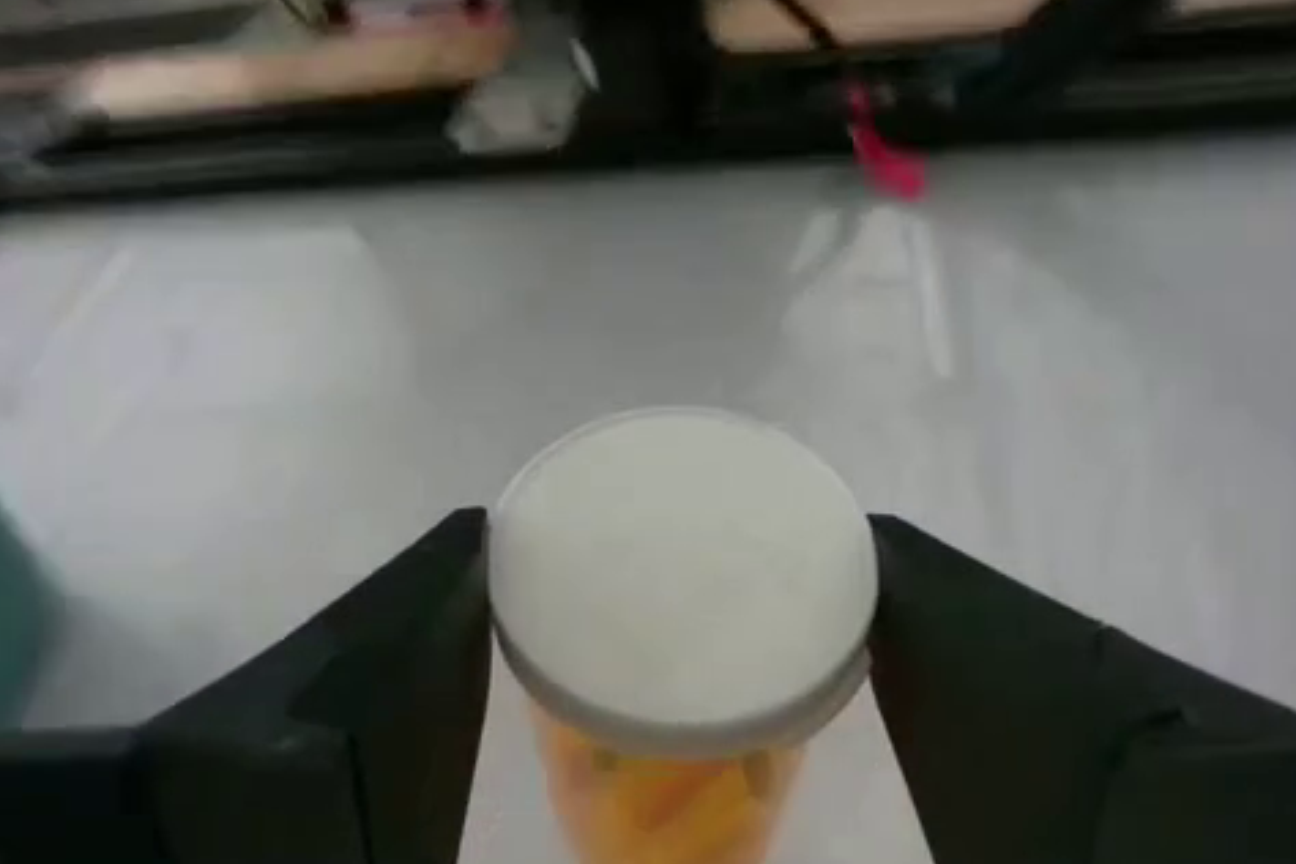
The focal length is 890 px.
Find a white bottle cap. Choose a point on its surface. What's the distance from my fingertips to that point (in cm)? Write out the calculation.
Where the fingertips would meet: pixel (680, 551), depth ≈ 11.0 cm
White bottle cap: pixel (679, 529), depth ≈ 10.0 cm
Ahead = object depth - fingertip depth = 10.0 - 11.0 = -1.0 cm
Right of the fingertips ≈ -0.1 cm
Down from the fingertips ≈ -0.4 cm
Straight-line distance = √(ahead² + right² + down²) = √((-1.0)² + (-0.1)² + (-0.4)²) = 1.1 cm
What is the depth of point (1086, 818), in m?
0.06
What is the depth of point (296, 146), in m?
0.44
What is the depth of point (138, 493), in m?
0.30
